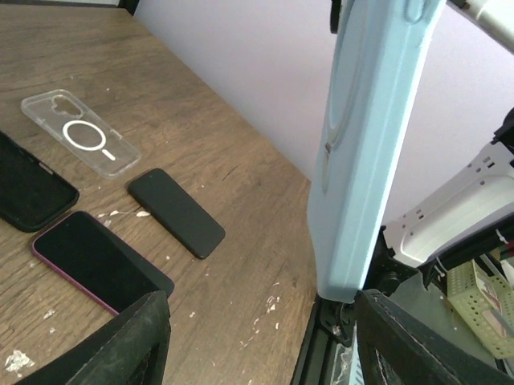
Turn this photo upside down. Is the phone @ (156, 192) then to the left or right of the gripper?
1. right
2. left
1
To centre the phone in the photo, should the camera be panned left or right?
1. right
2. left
2
